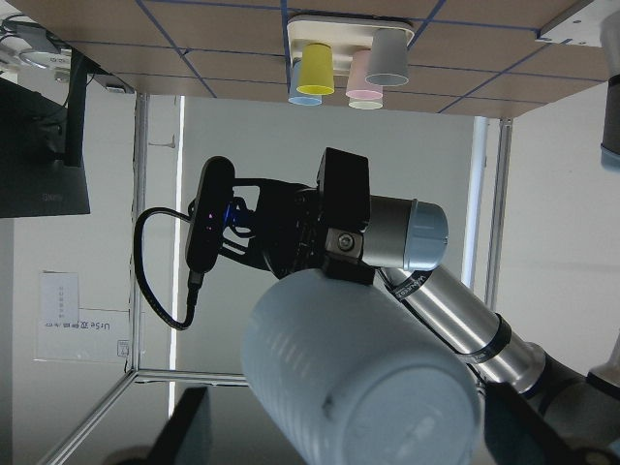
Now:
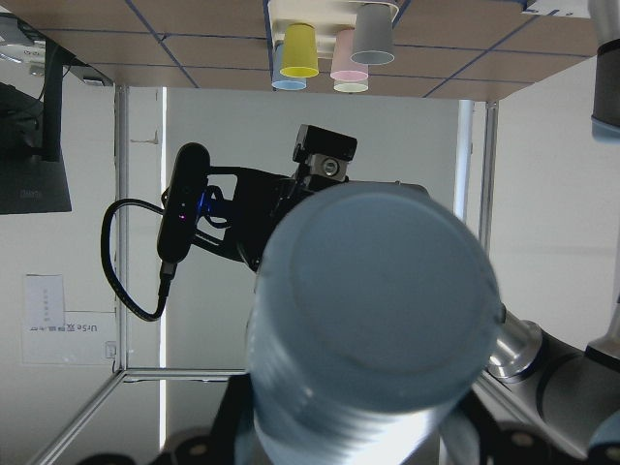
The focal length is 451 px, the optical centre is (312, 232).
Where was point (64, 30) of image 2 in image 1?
[89, 42]
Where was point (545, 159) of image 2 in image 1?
[560, 175]
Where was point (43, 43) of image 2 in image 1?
[68, 51]
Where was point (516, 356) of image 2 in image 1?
[519, 377]
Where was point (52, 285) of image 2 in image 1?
[68, 283]
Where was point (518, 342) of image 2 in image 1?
[522, 363]
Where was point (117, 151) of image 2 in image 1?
[136, 157]
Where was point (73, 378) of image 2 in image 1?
[84, 375]
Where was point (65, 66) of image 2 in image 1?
[89, 74]
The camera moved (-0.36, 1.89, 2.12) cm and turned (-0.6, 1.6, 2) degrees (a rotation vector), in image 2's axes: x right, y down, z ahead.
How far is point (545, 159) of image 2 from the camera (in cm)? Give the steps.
Match in image 1: (560, 175)
Lens distortion: small
With the camera's turn undone = (560, 175) rotated by (0.6, -1.6, -2) degrees = (542, 163)
Disparity in y = 163 - 159 = 4 px, too small to triangulate
Depth ≈ 248.0 cm
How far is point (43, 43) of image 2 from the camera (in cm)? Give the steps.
Match in image 1: (68, 51)
Lens distortion: small
With the camera's turn undone = (68, 51) rotated by (0.6, -1.6, -2) degrees = (44, 52)
Disparity in y = 52 - 43 = 9 px, too small to triangulate
Depth ≈ 117.0 cm
